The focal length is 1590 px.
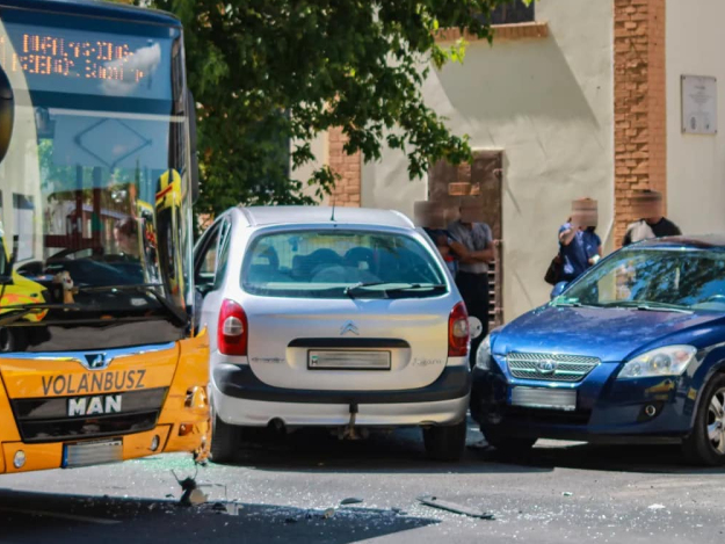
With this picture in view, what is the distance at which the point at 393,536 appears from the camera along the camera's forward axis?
7886 mm

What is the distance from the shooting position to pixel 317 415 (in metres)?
10.2

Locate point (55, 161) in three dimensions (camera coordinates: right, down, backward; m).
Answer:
(-1.55, -0.56, -8.02)

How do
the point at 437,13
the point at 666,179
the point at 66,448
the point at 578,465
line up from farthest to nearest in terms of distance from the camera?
1. the point at 666,179
2. the point at 437,13
3. the point at 578,465
4. the point at 66,448

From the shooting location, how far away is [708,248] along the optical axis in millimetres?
11768

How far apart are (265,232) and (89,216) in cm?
277

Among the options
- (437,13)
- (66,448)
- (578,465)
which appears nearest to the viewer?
(66,448)

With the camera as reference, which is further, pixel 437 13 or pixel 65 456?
pixel 437 13

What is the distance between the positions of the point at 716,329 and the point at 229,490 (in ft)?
11.5

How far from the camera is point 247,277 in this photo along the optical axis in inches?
412

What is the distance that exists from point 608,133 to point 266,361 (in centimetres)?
1096

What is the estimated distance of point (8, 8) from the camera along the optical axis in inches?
316

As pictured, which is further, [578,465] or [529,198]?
[529,198]

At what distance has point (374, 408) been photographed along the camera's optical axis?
10.2 metres

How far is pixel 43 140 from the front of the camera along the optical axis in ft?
26.3

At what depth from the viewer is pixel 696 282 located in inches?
448

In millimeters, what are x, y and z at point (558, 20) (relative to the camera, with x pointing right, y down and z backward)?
(2502, -3213, -20370)

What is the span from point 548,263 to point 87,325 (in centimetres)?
1312

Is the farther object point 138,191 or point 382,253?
point 382,253

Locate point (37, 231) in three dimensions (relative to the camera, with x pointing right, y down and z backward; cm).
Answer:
(-161, -20, -789)

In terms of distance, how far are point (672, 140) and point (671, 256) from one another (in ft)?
28.2

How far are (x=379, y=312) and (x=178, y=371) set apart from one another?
2.17 metres

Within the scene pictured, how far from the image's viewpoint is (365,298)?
409 inches
